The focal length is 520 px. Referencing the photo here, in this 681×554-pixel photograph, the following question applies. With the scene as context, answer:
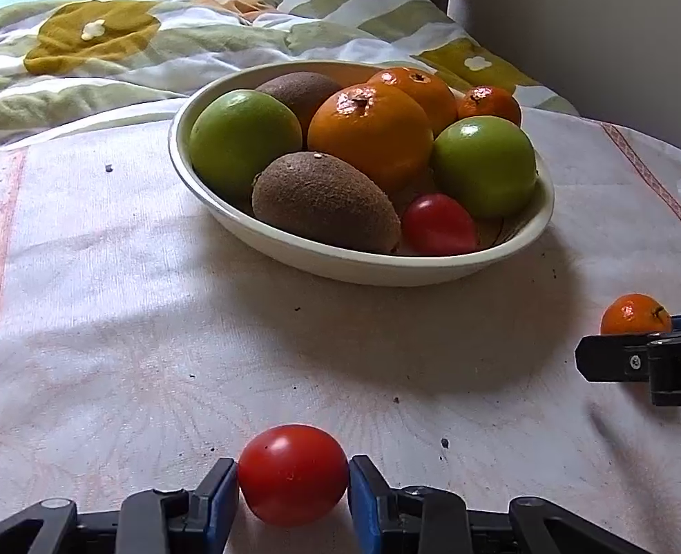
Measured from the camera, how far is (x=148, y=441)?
16.1 centimetres

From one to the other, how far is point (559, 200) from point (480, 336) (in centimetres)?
14.4

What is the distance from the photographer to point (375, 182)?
23.4cm

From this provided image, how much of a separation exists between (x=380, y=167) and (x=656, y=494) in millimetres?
187

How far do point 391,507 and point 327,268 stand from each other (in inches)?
4.46

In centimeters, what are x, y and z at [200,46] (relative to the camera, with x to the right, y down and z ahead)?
(-20.7, -36.6, 73.0)

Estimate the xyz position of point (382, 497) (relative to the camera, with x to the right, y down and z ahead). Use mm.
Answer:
(10, 47, 104)

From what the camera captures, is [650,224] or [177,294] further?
[650,224]

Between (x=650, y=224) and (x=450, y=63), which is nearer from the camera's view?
(x=650, y=224)

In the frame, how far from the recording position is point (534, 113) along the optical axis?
39.8 cm

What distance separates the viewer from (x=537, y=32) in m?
1.058

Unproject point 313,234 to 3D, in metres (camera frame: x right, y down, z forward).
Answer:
(-0.010, -0.016, 0.197)

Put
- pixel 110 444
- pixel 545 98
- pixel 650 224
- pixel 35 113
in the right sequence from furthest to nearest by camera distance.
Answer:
pixel 545 98
pixel 35 113
pixel 650 224
pixel 110 444

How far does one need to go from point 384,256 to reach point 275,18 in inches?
35.34

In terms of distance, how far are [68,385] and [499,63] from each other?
91.6 cm

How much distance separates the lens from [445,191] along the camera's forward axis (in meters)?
0.248

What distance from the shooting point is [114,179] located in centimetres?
26.1

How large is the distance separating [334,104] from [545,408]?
16.5 cm

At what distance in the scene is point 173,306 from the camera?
8.01 inches

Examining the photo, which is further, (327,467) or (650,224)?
(650,224)

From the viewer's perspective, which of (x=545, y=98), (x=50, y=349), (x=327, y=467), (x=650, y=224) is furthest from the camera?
(x=545, y=98)

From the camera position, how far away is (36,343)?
18.0cm

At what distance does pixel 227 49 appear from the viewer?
28.97 inches
